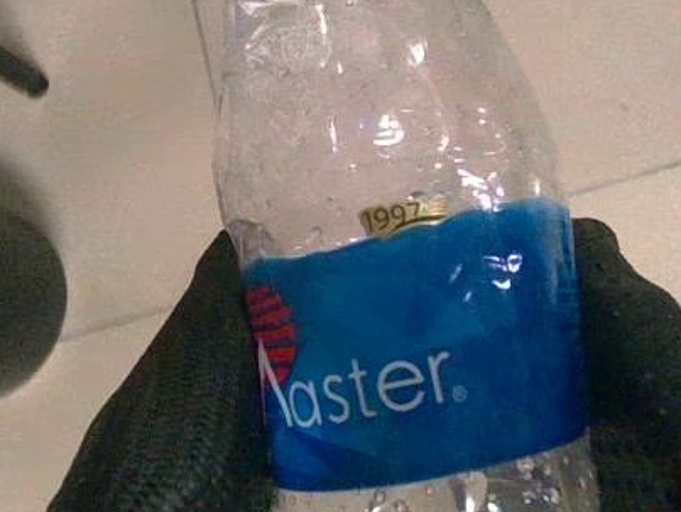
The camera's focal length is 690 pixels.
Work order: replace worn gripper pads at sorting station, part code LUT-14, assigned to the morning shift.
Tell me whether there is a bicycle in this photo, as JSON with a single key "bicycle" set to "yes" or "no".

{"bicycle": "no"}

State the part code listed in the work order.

LUT-14

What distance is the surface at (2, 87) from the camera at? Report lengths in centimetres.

~69.1 centimeters

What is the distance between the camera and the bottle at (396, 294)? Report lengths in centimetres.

~7.0 centimeters

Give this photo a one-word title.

Bottle

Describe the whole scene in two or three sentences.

A clear, empty-looking plastic bottle with a blue label is held between two dark, textured gripper fingers. The label shows white lettering ending in "aster", part of a red striped design and a gold mark reading 1997. Behind it is a pale tiled surface, with dark objects at the left edge.

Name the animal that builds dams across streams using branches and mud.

The beaver builds dams from branches and mud.

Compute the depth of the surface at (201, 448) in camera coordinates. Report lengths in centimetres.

~6.3 centimeters

